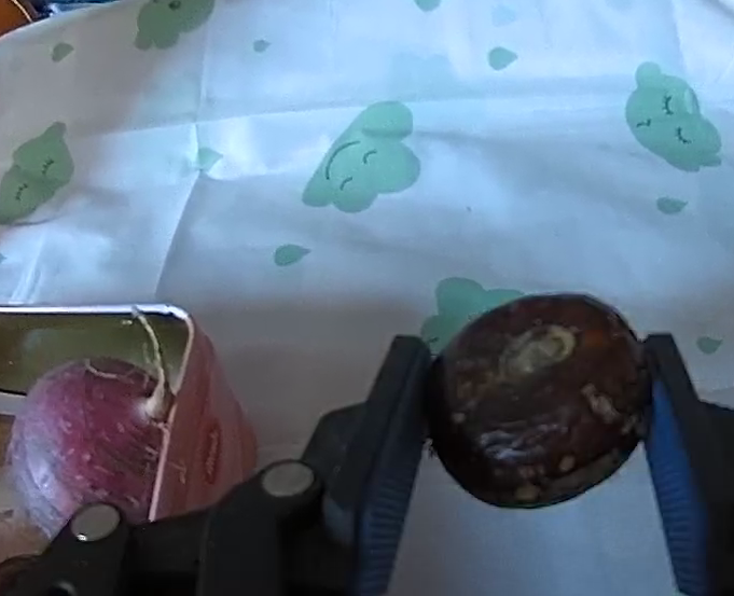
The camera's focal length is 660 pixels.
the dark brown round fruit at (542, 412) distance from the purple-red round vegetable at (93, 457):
9.6 centimeters
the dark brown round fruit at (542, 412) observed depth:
9.7 centimeters
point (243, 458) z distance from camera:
17.5 centimeters
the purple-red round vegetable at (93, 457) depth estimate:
13.3 centimeters
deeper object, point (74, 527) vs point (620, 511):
point (620, 511)
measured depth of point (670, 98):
28.7 centimeters
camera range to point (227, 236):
26.2 centimeters
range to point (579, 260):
22.6 centimeters
